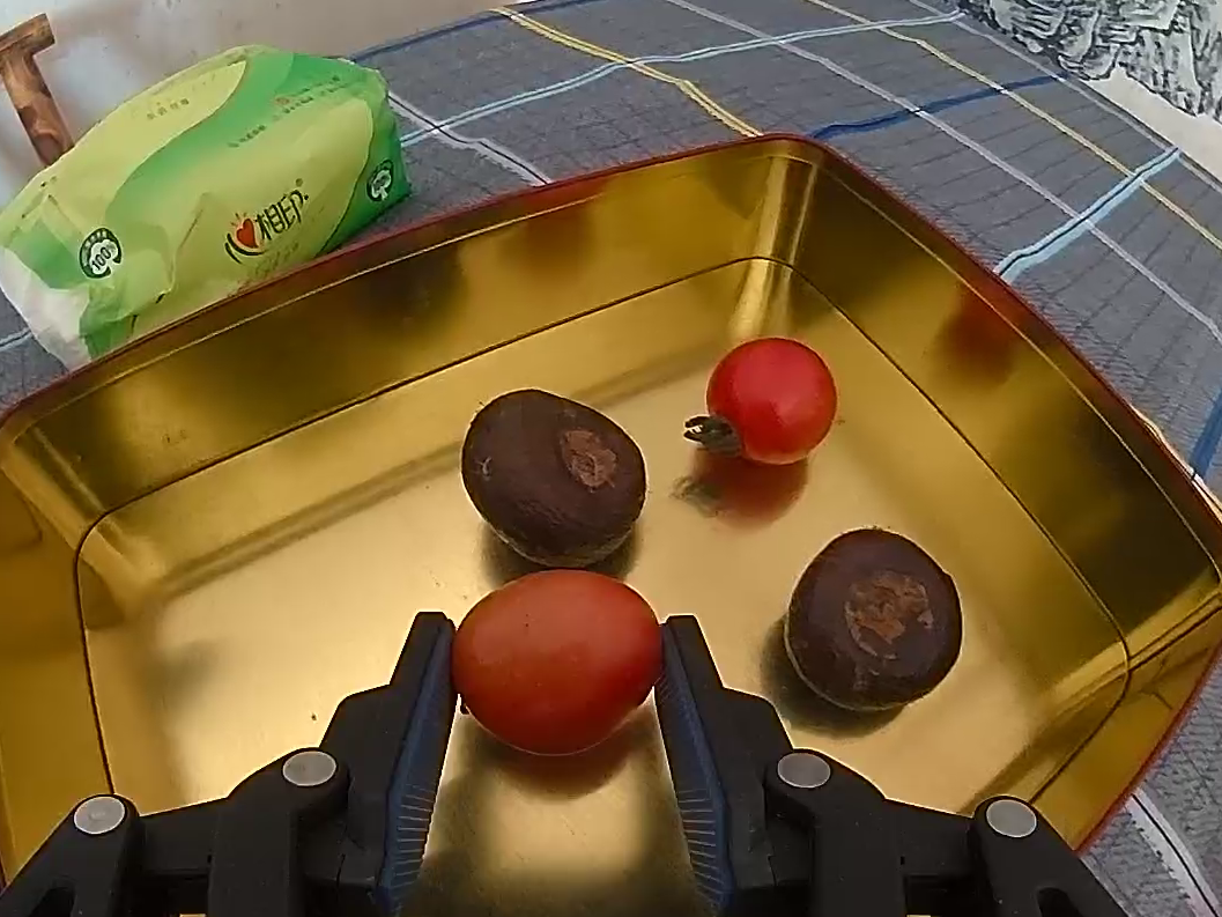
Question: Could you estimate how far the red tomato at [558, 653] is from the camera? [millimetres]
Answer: 104 millimeters.

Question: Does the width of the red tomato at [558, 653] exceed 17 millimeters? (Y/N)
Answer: Y.

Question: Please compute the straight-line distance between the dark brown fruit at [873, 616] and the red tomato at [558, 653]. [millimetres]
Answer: 65 millimeters.

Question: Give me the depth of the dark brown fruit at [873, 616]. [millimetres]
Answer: 126 millimeters.

